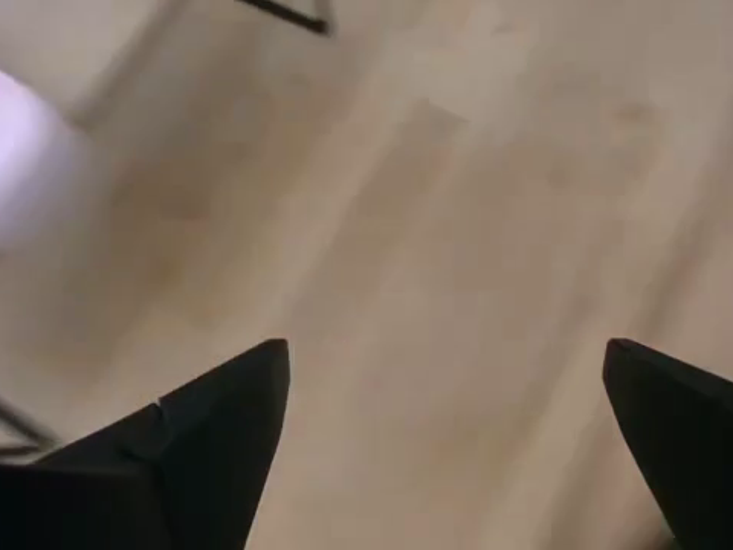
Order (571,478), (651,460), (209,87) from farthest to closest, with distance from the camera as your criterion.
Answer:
(209,87), (571,478), (651,460)

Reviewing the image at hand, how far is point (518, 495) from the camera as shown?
0.328m

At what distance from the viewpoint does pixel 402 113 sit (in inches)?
16.49

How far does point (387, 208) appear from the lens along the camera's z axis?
0.397 metres

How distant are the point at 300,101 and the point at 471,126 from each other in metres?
0.149

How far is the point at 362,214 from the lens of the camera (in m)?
0.399

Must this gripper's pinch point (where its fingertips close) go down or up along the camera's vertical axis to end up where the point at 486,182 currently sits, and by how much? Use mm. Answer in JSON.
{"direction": "up", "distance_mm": 95}

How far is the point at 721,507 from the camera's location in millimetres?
69

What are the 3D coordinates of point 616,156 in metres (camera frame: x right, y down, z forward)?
(0.202, -0.096, 0.382)

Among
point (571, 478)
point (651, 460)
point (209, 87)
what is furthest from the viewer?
point (209, 87)

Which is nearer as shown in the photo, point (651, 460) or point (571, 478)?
point (651, 460)

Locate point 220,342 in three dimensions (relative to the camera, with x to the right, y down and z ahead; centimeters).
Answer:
(-10.9, 5.1, 38.2)

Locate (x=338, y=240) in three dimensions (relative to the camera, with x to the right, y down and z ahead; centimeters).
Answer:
(-2.1, -2.7, 39.4)

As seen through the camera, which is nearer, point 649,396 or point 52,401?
point 649,396

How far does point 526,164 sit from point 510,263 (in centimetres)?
8.6

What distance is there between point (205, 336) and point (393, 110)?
0.783 feet

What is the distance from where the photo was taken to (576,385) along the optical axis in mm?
341

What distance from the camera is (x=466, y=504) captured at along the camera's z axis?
1.086 feet

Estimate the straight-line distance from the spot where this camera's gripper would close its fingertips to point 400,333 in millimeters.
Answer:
260

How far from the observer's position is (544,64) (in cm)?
40.6

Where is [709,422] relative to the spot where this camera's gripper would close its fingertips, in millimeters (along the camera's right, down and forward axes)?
(33, 3, -37)

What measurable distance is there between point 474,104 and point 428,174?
0.246 feet

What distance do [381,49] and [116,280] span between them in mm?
292

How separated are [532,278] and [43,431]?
38.3 cm

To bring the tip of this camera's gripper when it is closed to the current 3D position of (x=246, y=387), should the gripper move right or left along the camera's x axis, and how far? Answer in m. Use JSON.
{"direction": "left", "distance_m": 0.040}

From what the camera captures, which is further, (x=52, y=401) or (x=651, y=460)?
(x=52, y=401)

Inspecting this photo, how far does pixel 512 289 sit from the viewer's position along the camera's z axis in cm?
36.9
